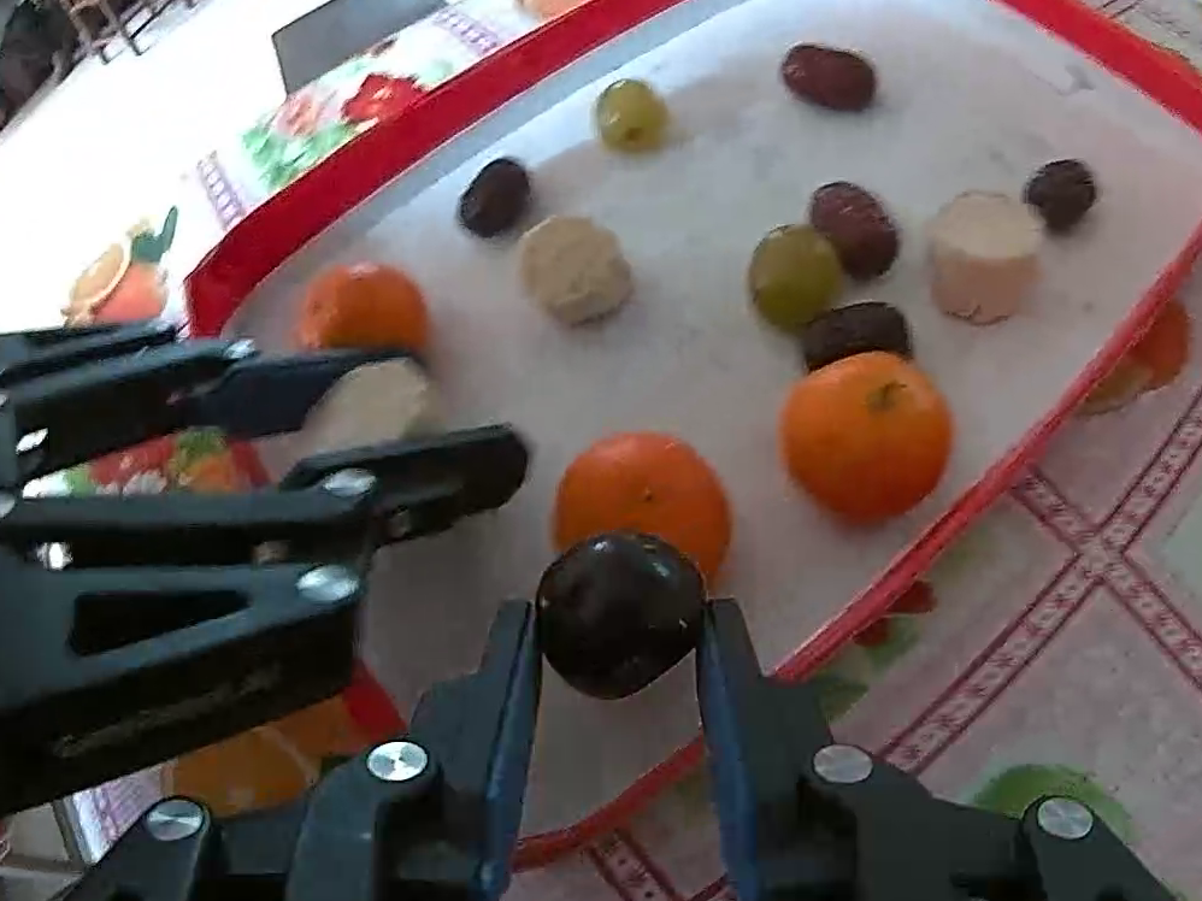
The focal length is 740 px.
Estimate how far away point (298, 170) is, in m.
0.257
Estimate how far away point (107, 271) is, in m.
0.260
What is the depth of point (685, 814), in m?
0.137
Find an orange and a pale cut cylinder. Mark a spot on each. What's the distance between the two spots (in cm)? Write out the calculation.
Orange: at (865, 431), depth ≈ 13.5 cm
Pale cut cylinder: at (985, 241), depth ≈ 15.7 cm
Difference in the image plane ≈ 6.2 cm
Depth difference = 15.7 − 13.5 = 2.2 cm
Total distance = √(difference in the image plane² + depth difference²) = √(6.2² + 2.2²) = 6.6 cm
